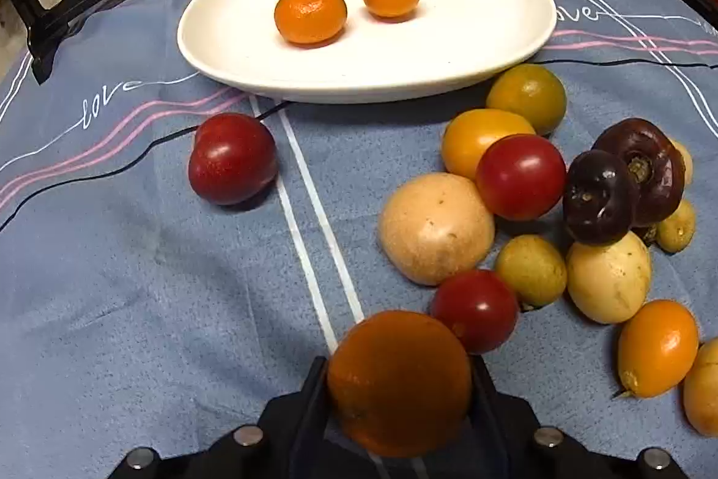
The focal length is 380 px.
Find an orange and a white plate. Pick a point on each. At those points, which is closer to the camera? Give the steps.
Orange: pixel (398, 371), depth ≈ 9.7 cm
White plate: pixel (483, 14), depth ≈ 21.8 cm
Compare the depths: 9.7 < 21.8
Answer: orange
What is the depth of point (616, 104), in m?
0.192
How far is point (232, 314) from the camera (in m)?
0.138
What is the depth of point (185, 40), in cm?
17.0
